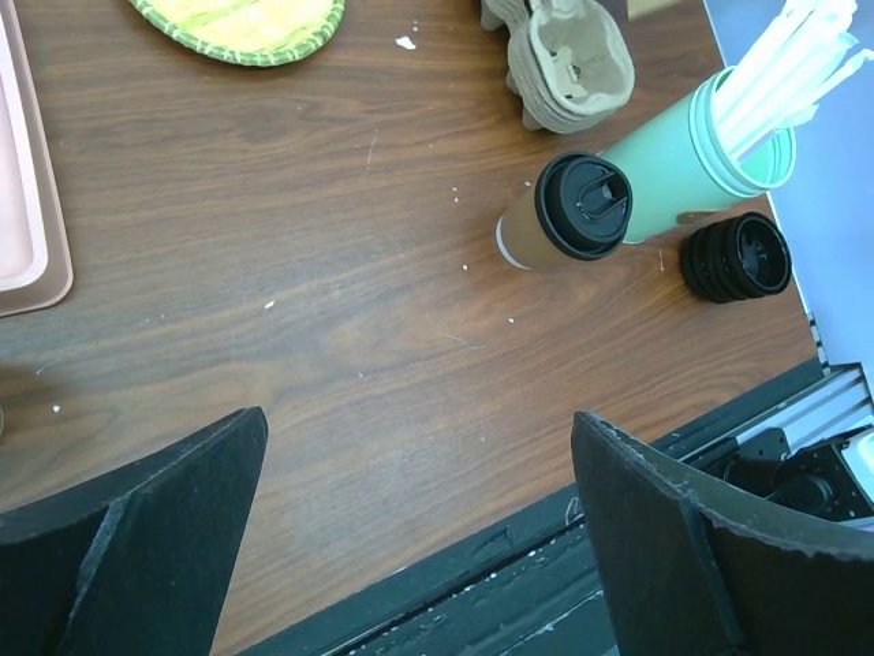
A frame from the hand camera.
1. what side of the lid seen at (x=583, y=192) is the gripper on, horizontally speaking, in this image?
left
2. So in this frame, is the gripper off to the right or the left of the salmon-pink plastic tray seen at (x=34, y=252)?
right
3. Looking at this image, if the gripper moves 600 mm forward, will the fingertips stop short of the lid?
no
